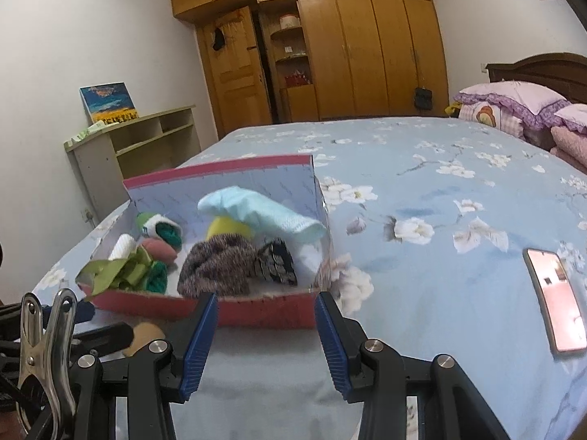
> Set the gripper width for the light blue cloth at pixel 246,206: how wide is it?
1.4 inches
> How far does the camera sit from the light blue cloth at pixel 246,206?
9.0 inches
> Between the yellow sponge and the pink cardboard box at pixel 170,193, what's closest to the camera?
the yellow sponge
